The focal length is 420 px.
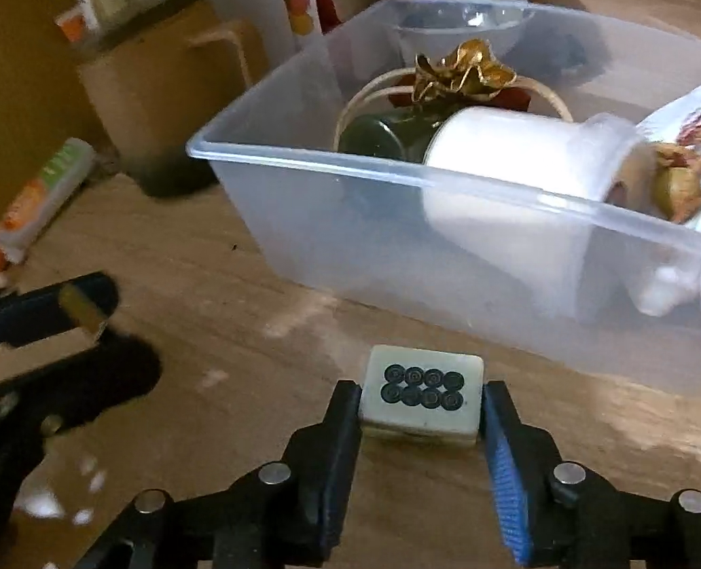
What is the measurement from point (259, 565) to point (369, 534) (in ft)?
0.230

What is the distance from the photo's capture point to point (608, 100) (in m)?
0.184

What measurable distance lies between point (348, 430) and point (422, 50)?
0.220 m

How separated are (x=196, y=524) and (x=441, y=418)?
0.066m

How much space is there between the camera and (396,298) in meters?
0.150

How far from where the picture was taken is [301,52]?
0.534 ft

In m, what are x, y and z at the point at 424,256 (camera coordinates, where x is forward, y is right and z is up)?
(0.120, 0.022, 0.008)

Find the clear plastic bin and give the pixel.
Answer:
(560, 276)

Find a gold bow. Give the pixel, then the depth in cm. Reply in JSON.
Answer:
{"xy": [458, 75], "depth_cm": 15.3}

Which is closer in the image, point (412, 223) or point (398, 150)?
point (412, 223)

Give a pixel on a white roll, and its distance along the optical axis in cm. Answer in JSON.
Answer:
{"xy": [513, 160], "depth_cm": 11.3}

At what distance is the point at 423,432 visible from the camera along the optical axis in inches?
4.11

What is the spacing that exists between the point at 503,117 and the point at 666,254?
7.6cm

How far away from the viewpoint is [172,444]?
148 mm

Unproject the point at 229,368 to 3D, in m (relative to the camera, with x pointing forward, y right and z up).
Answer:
(0.164, -0.050, -0.033)

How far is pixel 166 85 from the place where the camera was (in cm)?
18.6

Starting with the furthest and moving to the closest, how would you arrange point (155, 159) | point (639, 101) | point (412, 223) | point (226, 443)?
point (155, 159) > point (639, 101) > point (226, 443) > point (412, 223)

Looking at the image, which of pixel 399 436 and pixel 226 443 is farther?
pixel 226 443

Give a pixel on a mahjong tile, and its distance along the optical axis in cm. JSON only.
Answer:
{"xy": [422, 396], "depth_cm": 10.8}

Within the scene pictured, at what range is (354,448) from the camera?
99mm

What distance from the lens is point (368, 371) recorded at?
116mm
